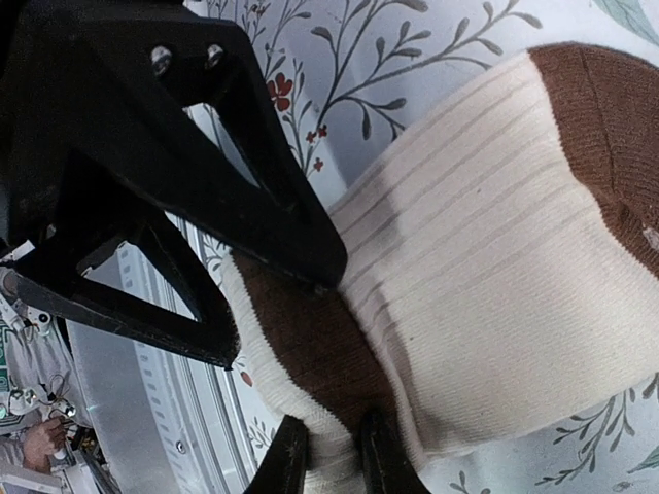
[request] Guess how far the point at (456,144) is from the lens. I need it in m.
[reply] 0.080 m.
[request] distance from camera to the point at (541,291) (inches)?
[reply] 2.7 in.
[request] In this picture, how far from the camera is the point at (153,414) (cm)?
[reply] 22.9 cm.
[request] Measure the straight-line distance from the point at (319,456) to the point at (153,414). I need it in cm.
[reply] 22.8 cm.
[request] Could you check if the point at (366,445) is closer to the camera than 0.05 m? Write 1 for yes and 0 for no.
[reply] 0
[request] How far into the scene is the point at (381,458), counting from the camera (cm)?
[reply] 6.6 cm.
